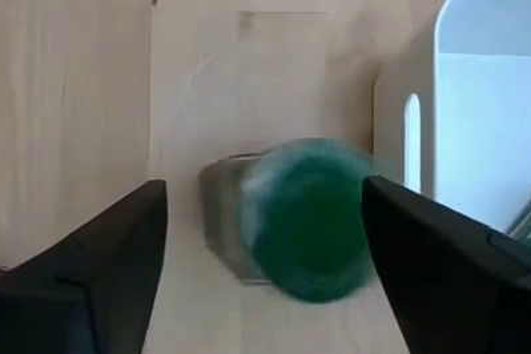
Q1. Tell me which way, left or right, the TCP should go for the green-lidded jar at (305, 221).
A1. Right.

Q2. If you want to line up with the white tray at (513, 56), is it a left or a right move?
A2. Pretty sure it's right.

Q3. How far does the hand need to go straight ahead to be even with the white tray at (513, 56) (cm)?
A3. 12.6 cm.

